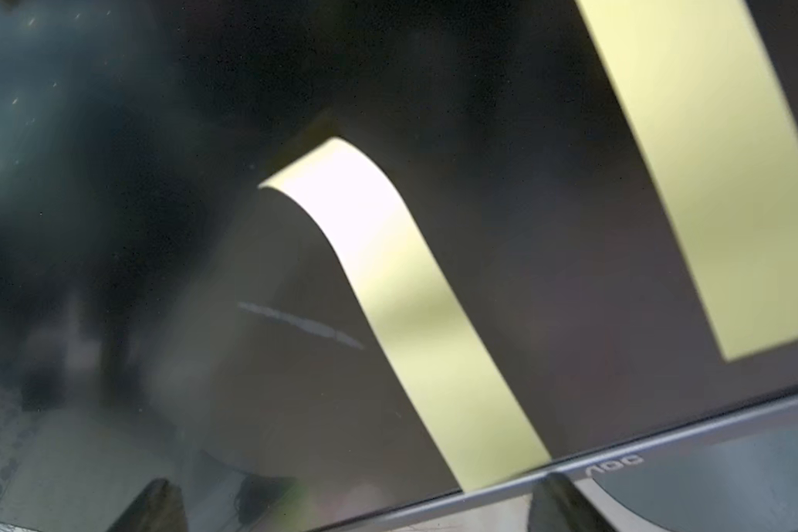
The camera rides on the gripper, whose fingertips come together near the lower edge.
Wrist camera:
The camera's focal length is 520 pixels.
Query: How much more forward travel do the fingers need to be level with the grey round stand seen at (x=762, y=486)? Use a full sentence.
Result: The along-axis distance from the fingertips to the grey round stand works out to 14.3 cm.
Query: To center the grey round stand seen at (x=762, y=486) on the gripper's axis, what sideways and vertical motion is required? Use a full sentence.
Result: Aligning the claw with the grey round stand seen at (x=762, y=486) in the tool frame takes 23.7 cm to the right and 17.8 cm down.
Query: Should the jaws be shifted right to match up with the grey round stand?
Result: yes
